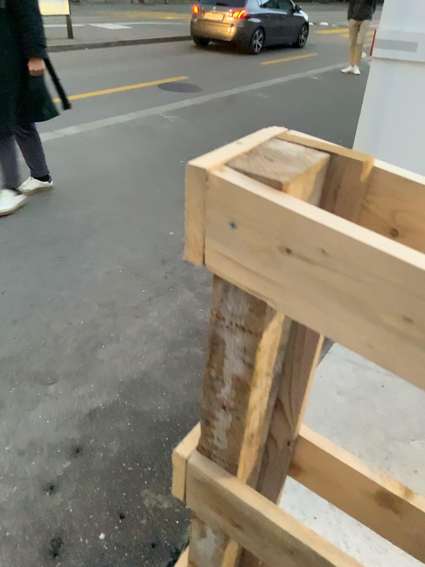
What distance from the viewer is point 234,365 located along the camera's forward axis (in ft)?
2.19

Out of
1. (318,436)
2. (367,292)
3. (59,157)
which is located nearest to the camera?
(367,292)

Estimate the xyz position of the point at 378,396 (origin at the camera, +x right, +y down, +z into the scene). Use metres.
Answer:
(0.62, 0.44, 1.73)

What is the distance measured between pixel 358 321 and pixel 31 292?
207 cm

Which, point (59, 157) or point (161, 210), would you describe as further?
point (59, 157)

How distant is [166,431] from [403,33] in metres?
2.55

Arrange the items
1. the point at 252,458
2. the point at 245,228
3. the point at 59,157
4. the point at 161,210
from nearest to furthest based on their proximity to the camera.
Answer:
the point at 245,228 → the point at 252,458 → the point at 161,210 → the point at 59,157

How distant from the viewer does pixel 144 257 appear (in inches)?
103

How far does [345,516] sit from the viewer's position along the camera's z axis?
1.36m

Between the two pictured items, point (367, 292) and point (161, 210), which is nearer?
point (367, 292)

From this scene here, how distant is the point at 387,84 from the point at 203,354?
2.08m

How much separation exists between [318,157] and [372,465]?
1282 millimetres

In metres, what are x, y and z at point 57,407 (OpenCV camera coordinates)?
(-0.54, 0.46, 1.65)

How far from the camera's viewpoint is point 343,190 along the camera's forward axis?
1.98ft

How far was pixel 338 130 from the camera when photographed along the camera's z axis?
3.42 m

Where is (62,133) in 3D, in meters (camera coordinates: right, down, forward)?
(-1.48, -1.43, 4.65)

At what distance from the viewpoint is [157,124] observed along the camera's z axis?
4.98m

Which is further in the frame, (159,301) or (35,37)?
(35,37)

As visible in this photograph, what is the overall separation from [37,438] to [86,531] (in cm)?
38

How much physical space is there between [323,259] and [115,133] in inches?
182

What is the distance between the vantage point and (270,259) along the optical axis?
20.4 inches

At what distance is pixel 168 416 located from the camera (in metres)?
1.63

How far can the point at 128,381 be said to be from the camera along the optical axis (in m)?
1.77
